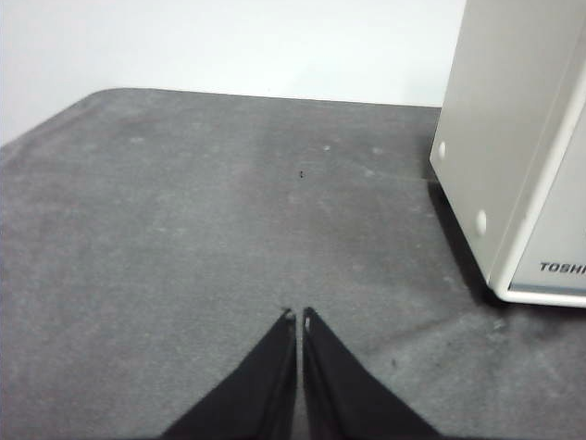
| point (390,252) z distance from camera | 35.0 centimeters. |
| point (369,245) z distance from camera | 35.7 centimeters. |
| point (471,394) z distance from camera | 23.9 centimeters. |
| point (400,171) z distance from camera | 48.0 centimeters. |
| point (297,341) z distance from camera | 22.0 centimeters. |
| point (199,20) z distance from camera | 64.8 centimeters. |
